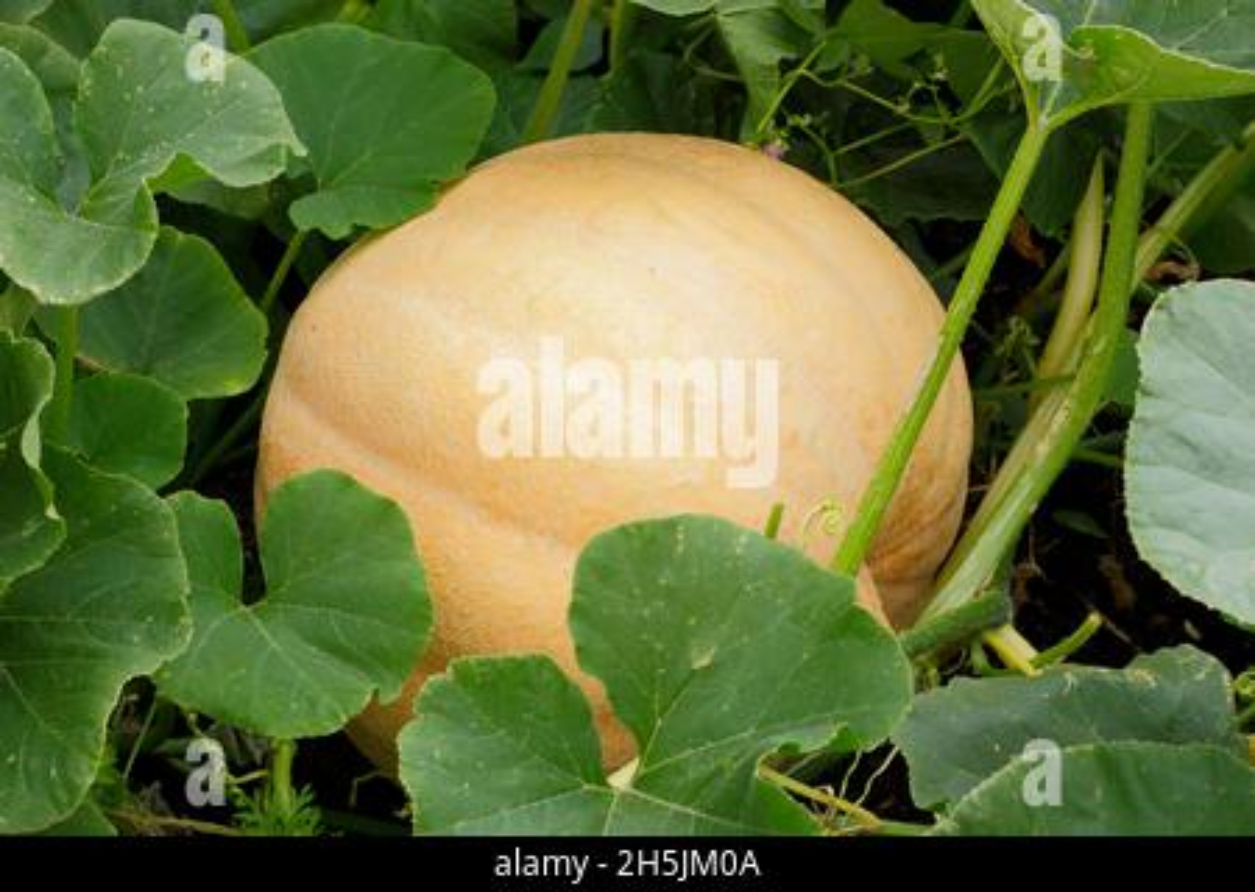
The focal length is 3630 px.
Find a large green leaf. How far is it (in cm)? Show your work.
Location: (670, 684)
Opposite edges: (402, 779), (882, 628)
Size in pixels = sqrt((882 - 402)**2 + (779 - 628)**2) = 503 px
Actual size ~ 25.7 cm
Distance = focal length * actual size / size in pixels = 3630 * 25.7 / 503 = 185.5 cm
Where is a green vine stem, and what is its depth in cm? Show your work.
Location: (1061, 405)
Opposite edges: (932, 617), (1150, 110)
Size in pixels = sqrt((1150 - 932)**2 + (617 - 110)**2) = 552 px
Actual size ~ 33.2 cm
Distance = focal length * actual size / size in pixels = 3630 * 33.2 / 552 = 218.3 cm
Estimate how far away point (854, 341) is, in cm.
211.1
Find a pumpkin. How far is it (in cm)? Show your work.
Location: (609, 319)
Opposite edges: (263, 425), (932, 335)
Size in pixels = sqrt((932 - 263)**2 + (425 - 335)**2) = 675 px
Actual size ~ 38.9 cm
Distance = focal length * actual size / size in pixels = 3630 * 38.9 / 675 = 209.2 cm
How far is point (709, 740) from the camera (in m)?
1.850
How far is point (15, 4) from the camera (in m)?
2.152
